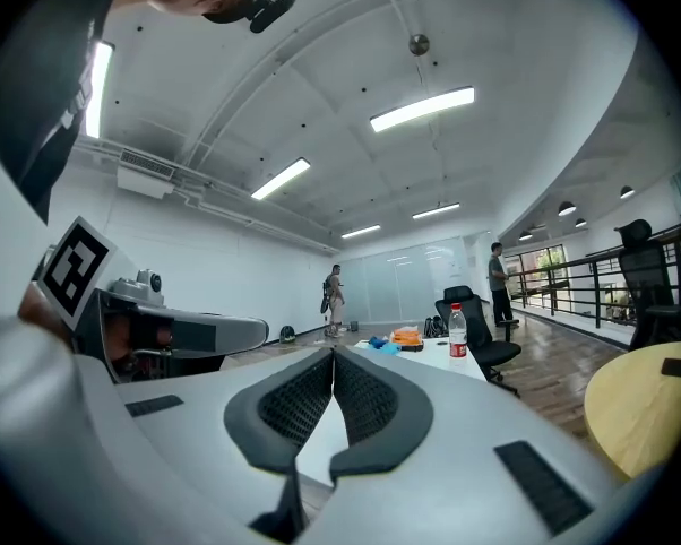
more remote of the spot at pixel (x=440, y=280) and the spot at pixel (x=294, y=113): the spot at pixel (x=440, y=280)
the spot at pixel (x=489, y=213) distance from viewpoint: 4.07 metres
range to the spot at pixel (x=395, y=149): 2.90 metres
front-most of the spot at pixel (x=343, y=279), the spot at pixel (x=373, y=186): the spot at pixel (x=373, y=186)
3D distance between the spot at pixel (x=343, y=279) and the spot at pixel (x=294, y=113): 5.14 metres
